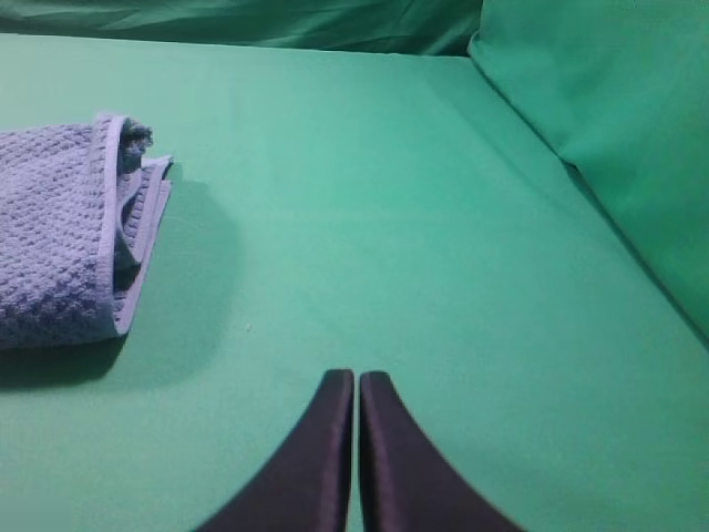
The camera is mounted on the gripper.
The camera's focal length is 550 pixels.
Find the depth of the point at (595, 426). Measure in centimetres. 27.1 cm
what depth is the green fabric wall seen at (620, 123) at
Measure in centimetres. 39.9 cm
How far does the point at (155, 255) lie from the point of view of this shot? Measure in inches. 13.6 in
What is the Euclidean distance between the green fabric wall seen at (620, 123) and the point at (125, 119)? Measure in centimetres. 34.2 cm
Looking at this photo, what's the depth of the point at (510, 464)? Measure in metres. 0.252 m
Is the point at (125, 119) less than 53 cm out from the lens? yep
